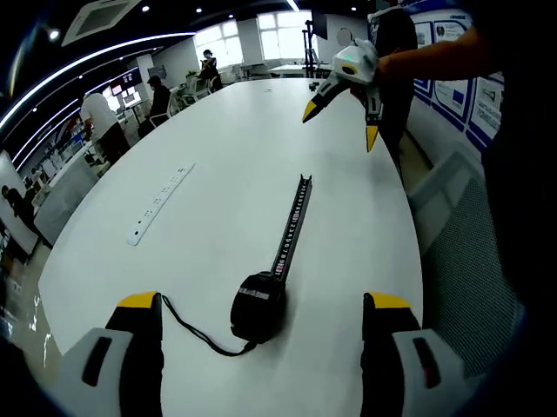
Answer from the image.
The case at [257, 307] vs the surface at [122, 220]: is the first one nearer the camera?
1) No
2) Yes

2

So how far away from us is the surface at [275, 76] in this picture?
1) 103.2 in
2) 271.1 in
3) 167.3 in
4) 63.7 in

1

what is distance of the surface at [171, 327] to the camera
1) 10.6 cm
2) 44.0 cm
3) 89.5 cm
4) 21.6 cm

4

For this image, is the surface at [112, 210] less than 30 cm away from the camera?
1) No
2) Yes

1

